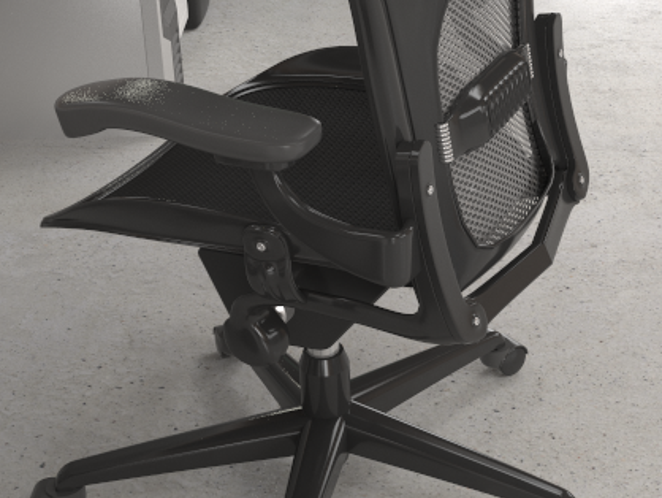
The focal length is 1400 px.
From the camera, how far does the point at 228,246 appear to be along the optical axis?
1564 millimetres

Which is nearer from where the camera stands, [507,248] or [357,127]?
[507,248]

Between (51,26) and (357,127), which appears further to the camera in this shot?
(51,26)

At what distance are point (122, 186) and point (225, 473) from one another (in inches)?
18.0

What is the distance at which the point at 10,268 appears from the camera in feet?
8.60

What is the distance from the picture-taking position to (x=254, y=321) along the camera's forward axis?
169 cm

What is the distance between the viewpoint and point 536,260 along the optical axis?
166cm

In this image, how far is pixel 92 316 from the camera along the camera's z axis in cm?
245

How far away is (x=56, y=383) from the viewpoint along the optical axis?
228 cm

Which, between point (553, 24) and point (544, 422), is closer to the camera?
point (553, 24)

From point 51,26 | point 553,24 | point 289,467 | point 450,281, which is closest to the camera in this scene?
point 450,281

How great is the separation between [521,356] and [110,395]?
649 millimetres

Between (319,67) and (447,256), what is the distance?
59 centimetres

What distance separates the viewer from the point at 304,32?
370 cm

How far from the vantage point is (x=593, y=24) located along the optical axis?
368cm

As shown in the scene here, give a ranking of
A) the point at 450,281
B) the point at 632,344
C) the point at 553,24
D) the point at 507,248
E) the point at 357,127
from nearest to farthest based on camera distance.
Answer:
the point at 450,281 → the point at 507,248 → the point at 553,24 → the point at 357,127 → the point at 632,344

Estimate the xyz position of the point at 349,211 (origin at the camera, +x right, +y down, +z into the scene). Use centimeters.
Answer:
(2, -5, 171)

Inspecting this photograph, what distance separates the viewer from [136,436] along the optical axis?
213 cm

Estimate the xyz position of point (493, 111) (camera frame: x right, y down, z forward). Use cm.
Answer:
(18, -15, 156)

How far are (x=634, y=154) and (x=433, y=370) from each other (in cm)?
107

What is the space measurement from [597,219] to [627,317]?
1.21ft

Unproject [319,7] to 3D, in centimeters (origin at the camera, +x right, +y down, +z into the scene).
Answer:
(-3, -67, 388)

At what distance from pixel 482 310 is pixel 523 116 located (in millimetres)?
319
